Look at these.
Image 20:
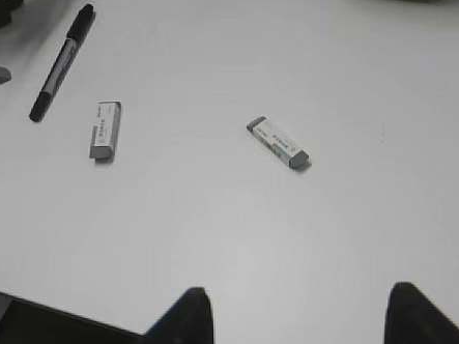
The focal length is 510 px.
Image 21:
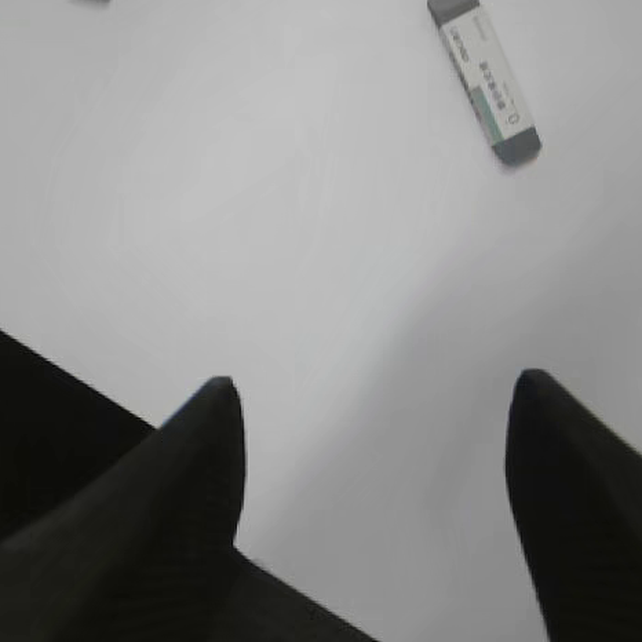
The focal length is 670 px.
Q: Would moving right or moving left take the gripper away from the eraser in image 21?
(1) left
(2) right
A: 1
